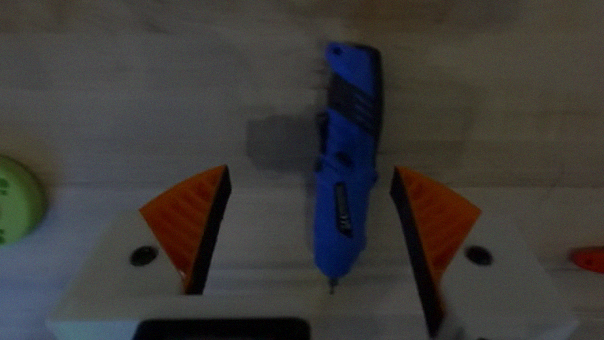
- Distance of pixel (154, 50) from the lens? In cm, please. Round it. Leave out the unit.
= 29
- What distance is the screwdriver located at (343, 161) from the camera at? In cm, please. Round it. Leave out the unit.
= 28
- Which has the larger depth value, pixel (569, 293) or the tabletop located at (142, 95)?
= pixel (569, 293)
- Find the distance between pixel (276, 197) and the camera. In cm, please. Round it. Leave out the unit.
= 33
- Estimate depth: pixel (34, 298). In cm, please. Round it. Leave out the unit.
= 36
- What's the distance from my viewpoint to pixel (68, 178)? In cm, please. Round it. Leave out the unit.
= 32
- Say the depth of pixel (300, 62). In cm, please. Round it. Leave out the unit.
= 30
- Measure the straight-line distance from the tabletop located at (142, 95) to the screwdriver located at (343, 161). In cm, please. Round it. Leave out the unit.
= 18
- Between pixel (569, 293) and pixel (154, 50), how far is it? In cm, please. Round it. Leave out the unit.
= 47
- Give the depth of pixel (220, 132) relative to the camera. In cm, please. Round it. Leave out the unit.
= 31
